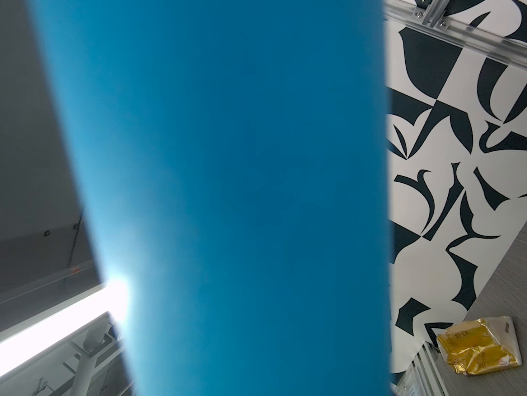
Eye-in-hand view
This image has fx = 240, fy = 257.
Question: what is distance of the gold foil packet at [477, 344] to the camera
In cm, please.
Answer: Around 51.9 cm.

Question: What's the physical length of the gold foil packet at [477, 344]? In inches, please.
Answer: Somewhere around 6.3 in.

